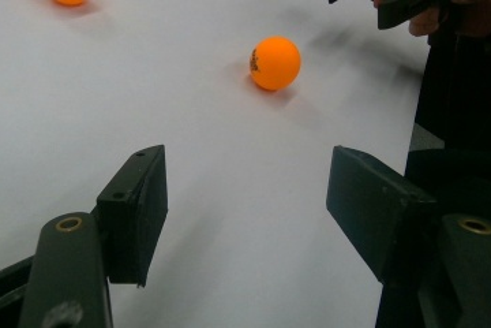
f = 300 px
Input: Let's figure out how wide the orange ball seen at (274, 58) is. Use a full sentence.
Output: To grasp the orange ball seen at (274, 58), the gripper must open about 3.7cm.
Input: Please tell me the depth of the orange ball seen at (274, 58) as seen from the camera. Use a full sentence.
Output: In camera coordinates, the orange ball seen at (274, 58) has a depth of 21.9cm.
